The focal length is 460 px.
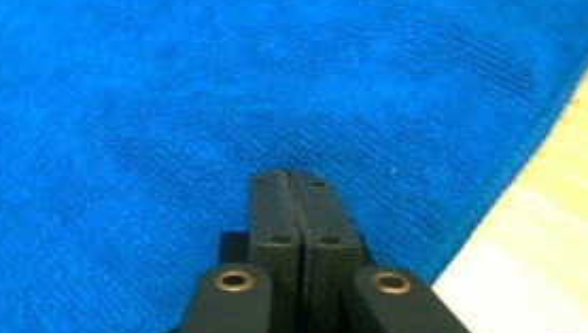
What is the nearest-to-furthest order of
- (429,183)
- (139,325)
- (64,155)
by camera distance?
(139,325) → (429,183) → (64,155)

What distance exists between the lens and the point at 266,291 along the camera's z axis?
0.220 ft

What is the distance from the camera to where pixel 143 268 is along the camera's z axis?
0.127m

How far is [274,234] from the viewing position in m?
0.079

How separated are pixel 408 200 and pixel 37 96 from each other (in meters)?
0.143

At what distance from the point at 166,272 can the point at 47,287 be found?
3.5 cm

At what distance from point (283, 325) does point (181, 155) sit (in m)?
0.091

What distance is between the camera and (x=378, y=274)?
0.072 metres

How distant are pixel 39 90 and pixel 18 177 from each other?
0.039 metres

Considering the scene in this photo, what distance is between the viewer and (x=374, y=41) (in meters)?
0.180

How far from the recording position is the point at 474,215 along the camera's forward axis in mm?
127

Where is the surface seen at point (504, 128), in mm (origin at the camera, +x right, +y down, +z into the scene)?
(64, -12, 150)

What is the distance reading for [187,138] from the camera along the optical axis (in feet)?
0.528

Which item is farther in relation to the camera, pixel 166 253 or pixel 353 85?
pixel 353 85

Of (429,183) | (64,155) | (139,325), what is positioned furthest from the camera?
(64,155)

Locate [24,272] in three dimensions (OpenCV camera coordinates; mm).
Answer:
(-81, 32, 129)

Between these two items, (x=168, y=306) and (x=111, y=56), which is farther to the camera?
(x=111, y=56)

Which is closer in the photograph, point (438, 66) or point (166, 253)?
point (166, 253)

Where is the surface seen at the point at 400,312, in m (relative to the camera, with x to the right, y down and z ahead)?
(0.015, 0.020, 0.064)

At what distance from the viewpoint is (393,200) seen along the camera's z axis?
0.437 ft

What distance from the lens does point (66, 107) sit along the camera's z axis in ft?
0.559

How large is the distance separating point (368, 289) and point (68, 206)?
0.382ft

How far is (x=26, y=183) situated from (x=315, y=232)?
0.404 feet
